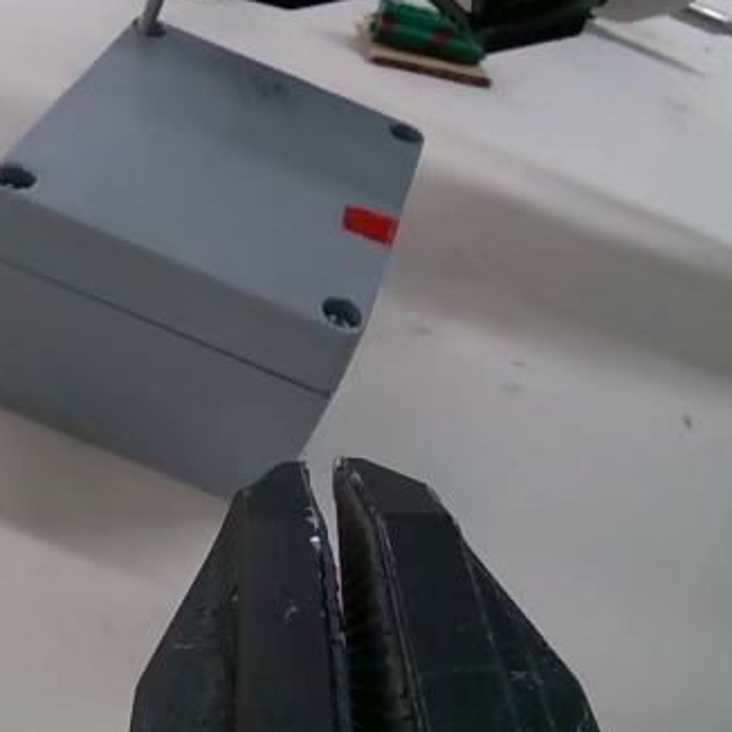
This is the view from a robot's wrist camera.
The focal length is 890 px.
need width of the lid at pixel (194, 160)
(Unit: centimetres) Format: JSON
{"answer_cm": 6.9}
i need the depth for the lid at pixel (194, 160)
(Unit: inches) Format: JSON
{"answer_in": 6.7}
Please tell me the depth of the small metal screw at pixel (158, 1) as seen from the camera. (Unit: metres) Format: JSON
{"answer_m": 0.192}
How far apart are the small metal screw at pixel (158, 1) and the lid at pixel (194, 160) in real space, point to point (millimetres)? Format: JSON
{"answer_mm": 48}
